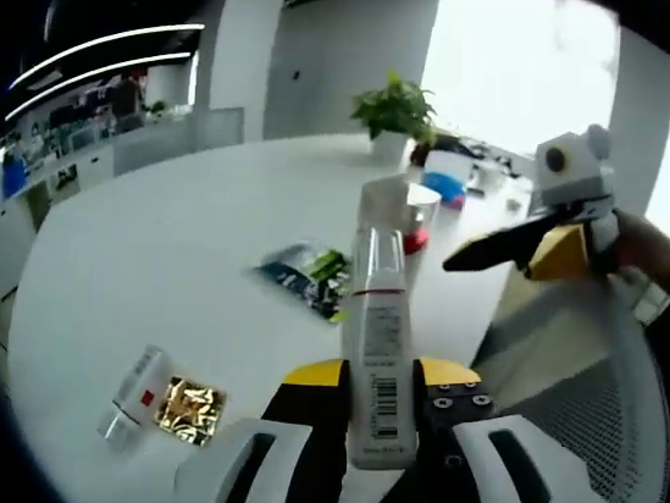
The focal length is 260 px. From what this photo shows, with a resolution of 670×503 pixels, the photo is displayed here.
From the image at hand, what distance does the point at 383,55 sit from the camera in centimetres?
197.7

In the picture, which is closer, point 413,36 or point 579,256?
point 579,256

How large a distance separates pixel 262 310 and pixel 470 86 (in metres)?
2.362

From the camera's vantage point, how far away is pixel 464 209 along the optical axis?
2.085 feet

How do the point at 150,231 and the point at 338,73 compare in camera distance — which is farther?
the point at 338,73

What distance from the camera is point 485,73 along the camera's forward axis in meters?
1.532

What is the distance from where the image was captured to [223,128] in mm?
1643

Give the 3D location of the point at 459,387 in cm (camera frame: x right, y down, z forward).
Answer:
(4.3, 5.0, 7.6)

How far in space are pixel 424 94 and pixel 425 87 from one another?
1.441 metres

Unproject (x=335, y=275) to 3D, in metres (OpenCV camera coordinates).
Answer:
(0.000, 0.033, 0.363)

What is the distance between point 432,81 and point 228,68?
1.971 metres

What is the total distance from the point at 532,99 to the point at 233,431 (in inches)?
95.99

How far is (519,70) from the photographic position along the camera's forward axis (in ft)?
4.330

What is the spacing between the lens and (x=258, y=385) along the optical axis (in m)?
0.219

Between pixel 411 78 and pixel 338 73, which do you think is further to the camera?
pixel 338 73

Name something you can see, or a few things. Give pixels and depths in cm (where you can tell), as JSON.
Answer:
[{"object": "white tube", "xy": [380, 352], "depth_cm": 10.2}, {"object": "white table", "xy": [164, 255], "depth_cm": 36.5}, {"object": "gold sachet", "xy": [192, 407], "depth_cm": 18.4}, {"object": "pump bottle", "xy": [410, 211], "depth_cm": 19.6}, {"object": "small tube", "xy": [133, 385]}]

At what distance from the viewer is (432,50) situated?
5.596ft

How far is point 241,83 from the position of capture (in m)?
2.129
